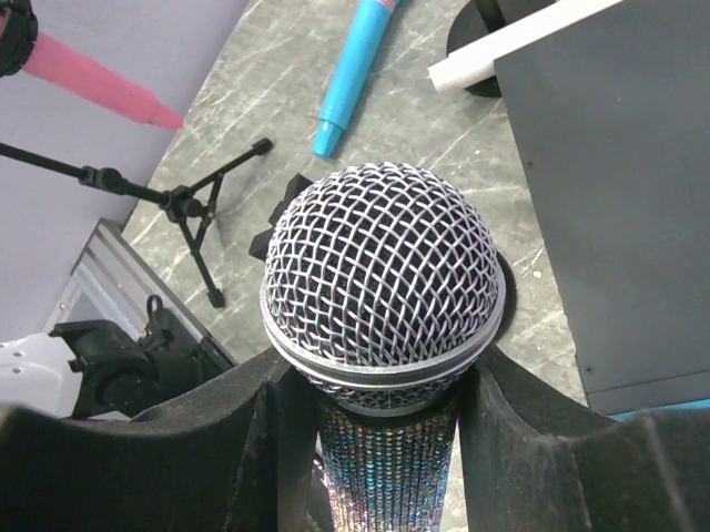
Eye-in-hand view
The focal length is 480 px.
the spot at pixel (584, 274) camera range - 0.314 m
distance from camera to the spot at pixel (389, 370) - 0.091 m
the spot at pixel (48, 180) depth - 0.655 m
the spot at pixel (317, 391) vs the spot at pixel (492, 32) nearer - The spot at pixel (317, 391)
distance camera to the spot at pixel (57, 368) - 0.422 m
